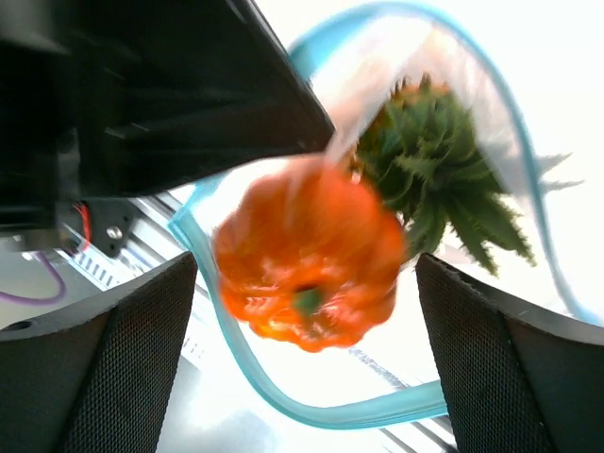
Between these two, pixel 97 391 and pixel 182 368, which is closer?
pixel 97 391

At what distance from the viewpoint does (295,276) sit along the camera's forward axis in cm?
14.8

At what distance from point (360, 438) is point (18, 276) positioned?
0.475 m

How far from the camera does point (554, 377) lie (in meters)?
0.066

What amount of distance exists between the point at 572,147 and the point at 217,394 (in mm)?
437

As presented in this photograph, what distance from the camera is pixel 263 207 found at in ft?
0.479

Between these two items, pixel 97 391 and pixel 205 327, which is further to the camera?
pixel 205 327

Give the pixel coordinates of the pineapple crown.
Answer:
(434, 160)

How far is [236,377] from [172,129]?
0.377 m

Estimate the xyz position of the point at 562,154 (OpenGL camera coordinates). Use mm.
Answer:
(213, 61, -302)

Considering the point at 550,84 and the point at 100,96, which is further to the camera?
the point at 550,84

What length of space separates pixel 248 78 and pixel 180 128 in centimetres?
2.5

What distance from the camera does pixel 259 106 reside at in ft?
0.368

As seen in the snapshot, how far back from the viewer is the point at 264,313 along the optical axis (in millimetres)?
159

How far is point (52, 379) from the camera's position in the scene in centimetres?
6.8

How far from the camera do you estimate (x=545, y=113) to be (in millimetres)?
300

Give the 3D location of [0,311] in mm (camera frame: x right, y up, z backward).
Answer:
(-419, -114, -500)

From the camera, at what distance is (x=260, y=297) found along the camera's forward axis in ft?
0.511
